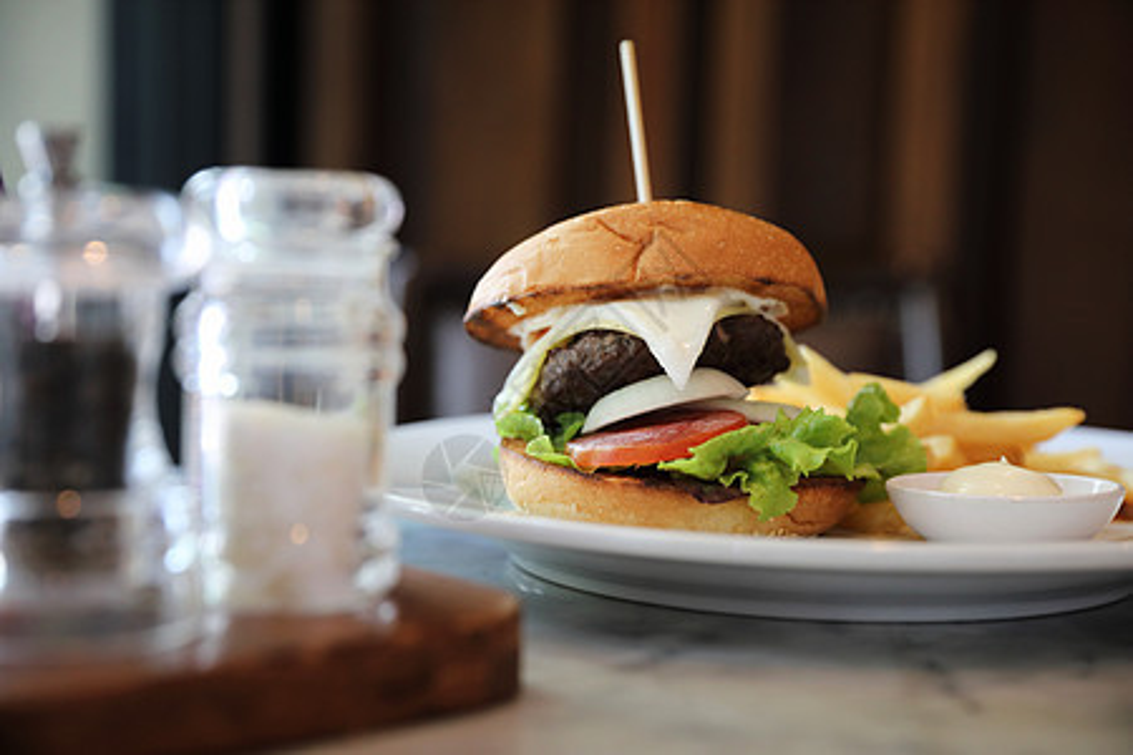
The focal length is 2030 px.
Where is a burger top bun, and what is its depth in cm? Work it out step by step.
Location: (645, 265)
Opposite edges: (477, 285), (806, 252)
Size in the image = √((806 − 477)² + (285 − 252)²) = 331 px
Actual size ≈ 10.1 cm
Distance from the camera = focal length × actual size ÷ size in the image = 2030 × 10.1 ÷ 331 = 61.9 cm
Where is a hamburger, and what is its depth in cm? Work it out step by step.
Location: (670, 378)
Opposite edges: (484, 278), (882, 489)
Size in the image = √((882 − 484)² + (489 − 278)²) = 450 px
Actual size ≈ 13.8 cm
Distance from the camera = focal length × actual size ÷ size in the image = 2030 × 13.8 ÷ 450 = 62.3 cm
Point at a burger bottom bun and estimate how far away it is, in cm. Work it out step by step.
Location: (663, 499)
Opposite edges: (504, 484), (842, 517)
Size in the image = √((842 − 504)² + (517 − 484)²) = 340 px
Actual size ≈ 10.2 cm
Distance from the camera = focal length × actual size ÷ size in the image = 2030 × 10.2 ÷ 340 = 60.9 cm
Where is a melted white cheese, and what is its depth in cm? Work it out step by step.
Location: (638, 318)
Opposite edges: (512, 368), (781, 303)
Size in the image = √((781 − 512)² + (368 − 303)²) = 277 px
Actual size ≈ 8.4 cm
Distance from the camera = focal length × actual size ÷ size in the image = 2030 × 8.4 ÷ 277 = 61.6 cm
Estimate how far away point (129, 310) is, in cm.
43.2
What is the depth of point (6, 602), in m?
0.423
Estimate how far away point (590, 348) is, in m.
0.628
